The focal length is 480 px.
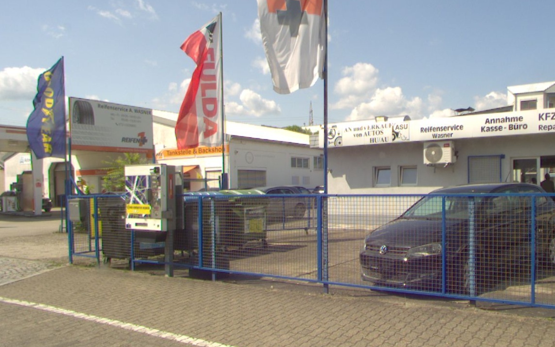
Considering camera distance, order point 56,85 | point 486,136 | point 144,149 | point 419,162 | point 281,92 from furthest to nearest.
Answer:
point 56,85
point 419,162
point 486,136
point 144,149
point 281,92

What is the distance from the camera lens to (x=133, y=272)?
8589 mm

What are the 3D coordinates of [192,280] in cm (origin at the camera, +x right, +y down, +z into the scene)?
(-129, 160, 764)

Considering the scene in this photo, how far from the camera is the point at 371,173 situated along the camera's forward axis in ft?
53.2

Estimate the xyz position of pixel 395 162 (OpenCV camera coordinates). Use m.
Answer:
(3.96, -0.36, 15.65)

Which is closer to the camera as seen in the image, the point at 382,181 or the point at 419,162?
the point at 419,162

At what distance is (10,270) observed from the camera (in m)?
9.33

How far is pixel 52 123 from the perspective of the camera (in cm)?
1831

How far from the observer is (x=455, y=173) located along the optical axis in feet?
47.0

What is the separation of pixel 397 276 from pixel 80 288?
4.62 metres

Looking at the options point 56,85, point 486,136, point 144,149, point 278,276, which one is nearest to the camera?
point 278,276

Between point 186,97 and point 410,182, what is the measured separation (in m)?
7.50

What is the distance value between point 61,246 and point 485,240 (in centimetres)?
1185

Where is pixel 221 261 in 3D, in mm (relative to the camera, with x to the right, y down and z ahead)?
(-890, 1381, 7958)

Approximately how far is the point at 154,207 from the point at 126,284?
122 cm

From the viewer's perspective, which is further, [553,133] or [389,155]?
[389,155]

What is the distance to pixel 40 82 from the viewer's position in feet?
57.3

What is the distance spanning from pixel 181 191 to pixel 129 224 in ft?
3.35

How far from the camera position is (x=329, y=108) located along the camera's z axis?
6.32 m

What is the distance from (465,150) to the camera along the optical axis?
46.5ft

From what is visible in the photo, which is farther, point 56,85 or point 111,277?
point 56,85

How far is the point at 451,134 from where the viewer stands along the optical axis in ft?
45.3

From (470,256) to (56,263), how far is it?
8.06m
